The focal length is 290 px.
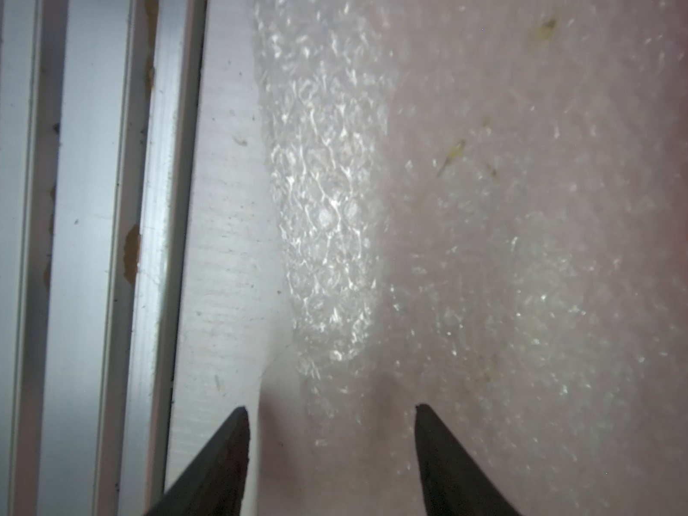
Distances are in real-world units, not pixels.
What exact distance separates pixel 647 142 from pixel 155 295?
7.61 inches

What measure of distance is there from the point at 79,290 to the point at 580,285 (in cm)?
18.8

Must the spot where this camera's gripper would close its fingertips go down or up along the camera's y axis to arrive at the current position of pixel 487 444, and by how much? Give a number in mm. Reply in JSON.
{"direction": "down", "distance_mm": 20}

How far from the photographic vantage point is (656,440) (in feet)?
0.408

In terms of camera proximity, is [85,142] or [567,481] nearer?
[85,142]

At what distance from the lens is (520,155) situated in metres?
0.111

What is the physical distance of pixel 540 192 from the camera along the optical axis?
0.112 metres

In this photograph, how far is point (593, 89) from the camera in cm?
11.1

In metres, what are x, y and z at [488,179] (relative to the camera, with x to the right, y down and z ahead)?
(0.054, -0.028, 0.110)

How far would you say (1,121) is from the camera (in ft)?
0.308

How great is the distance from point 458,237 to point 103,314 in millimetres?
132

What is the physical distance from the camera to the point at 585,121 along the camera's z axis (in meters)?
0.112

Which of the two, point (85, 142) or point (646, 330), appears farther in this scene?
point (646, 330)

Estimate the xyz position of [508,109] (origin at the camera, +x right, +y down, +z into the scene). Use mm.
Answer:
(61, -51, 109)

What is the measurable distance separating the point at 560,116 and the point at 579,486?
14.0 centimetres

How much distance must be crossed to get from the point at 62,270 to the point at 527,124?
17.6 cm

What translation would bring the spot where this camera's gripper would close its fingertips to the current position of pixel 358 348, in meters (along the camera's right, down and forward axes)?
(0.007, -0.018, 0.016)

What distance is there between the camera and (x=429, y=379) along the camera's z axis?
4.49 inches

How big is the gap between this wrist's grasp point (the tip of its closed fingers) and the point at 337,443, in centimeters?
2.4

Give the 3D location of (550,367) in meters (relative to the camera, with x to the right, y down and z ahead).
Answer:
(0.083, 0.041, 0.118)

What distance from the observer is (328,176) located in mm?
105

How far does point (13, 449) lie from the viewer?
0.101 metres

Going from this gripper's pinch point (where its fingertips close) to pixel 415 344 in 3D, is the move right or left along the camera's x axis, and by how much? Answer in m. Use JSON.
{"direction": "right", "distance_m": 0.029}

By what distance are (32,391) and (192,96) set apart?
114mm
